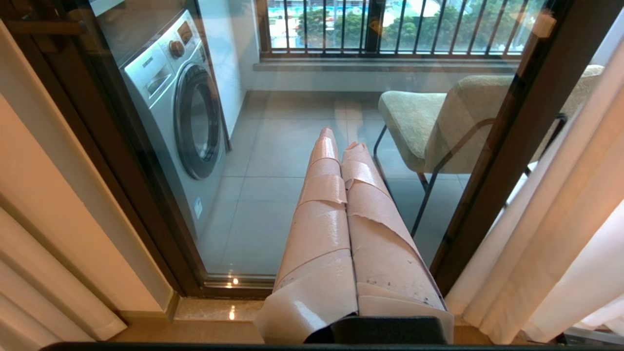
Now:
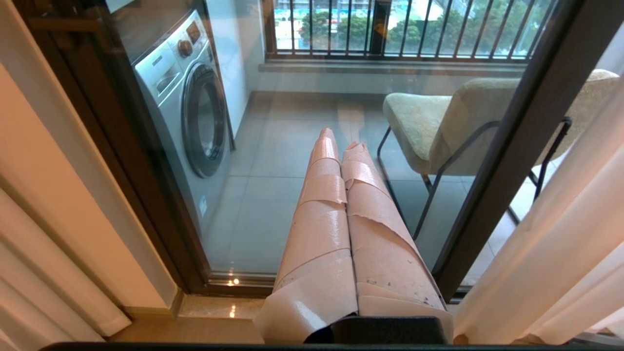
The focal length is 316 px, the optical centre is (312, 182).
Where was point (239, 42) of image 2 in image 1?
[233, 42]
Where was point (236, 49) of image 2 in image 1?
[230, 49]
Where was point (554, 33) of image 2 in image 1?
[547, 27]
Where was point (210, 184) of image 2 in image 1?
[205, 185]
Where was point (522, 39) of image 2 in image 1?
[519, 34]
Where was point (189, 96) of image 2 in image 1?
[181, 97]
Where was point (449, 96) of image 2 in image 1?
[444, 94]
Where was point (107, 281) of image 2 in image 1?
[100, 286]
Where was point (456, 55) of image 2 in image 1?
[452, 52]
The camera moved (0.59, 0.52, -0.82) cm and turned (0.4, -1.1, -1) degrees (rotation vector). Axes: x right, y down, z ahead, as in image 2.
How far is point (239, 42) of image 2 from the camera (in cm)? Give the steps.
In image 1: (233, 42)
Lens distortion: small
Corrected for the turn = (233, 42) rotated by (-0.4, 1.1, 1) degrees = (242, 44)
Parallax in x = 242 − 239 = 3 px, too small to triangulate
Depth by eye ≈ 62.8 cm
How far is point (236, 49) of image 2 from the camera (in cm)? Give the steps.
In image 1: (230, 49)
Lens distortion: small
Corrected for the turn = (230, 49) rotated by (-0.4, 1.1, 1) degrees = (239, 51)
Parallax in x = 239 − 236 = 3 px, too small to triangulate
Depth by eye ≈ 63.9 cm
